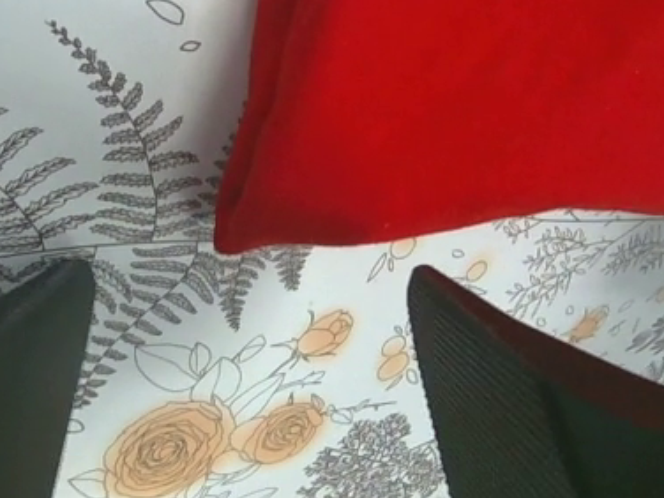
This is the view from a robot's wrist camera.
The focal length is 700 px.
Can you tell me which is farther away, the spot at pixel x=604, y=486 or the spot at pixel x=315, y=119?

The spot at pixel x=315, y=119

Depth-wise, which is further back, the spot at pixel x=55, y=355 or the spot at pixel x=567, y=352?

The spot at pixel x=55, y=355

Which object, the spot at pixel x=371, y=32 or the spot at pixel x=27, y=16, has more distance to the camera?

The spot at pixel x=371, y=32

